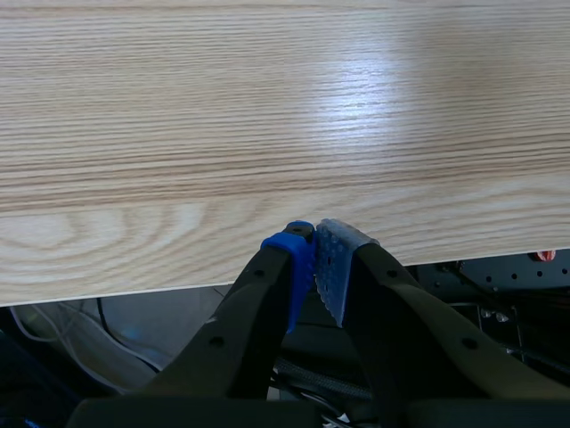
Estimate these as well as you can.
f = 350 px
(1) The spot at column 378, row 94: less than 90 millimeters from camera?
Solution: no
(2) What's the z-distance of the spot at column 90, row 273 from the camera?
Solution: 140 millimeters
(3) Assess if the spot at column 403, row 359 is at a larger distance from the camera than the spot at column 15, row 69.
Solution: no
